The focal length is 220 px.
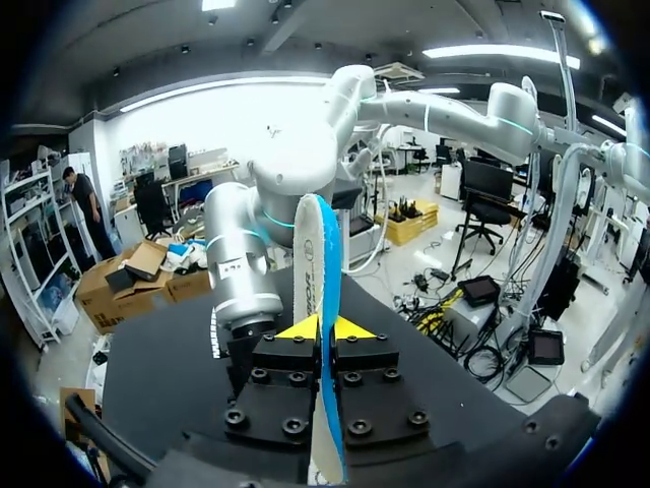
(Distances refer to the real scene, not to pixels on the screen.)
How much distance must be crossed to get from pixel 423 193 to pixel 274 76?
386.4 centimetres

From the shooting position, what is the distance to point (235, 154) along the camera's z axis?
3.953 metres

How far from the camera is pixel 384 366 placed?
7.3 cm

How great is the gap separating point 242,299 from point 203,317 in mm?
272

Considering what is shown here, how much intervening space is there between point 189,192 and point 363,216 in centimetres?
335.2

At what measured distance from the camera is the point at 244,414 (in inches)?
1.80

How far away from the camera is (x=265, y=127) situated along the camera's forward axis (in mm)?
4066

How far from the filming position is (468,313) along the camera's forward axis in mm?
861

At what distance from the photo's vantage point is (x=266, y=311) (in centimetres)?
24.8

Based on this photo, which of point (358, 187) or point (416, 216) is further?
point (416, 216)

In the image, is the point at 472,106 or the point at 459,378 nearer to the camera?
the point at 459,378

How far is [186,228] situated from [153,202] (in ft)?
7.149

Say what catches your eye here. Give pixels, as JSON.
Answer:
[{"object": "insole", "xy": [323, 276]}]

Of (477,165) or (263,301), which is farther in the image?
(477,165)

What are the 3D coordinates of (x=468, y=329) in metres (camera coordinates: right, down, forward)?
(0.701, 0.453, 0.825)

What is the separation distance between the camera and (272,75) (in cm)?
332.5

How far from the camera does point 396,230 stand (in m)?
2.101

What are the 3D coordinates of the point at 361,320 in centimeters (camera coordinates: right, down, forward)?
(6.7, 16.4, 40.3)
